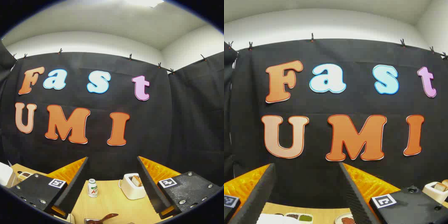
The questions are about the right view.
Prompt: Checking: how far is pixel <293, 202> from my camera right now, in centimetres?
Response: About 69.1 centimetres.

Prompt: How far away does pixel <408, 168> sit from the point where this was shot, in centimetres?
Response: About 75.1 centimetres.

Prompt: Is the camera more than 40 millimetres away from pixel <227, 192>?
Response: Yes.

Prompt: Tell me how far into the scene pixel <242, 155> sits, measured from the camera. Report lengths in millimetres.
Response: About 750 millimetres.

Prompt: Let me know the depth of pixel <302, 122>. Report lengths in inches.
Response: About 31.0 inches.

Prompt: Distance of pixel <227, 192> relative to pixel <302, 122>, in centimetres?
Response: About 73.7 centimetres.

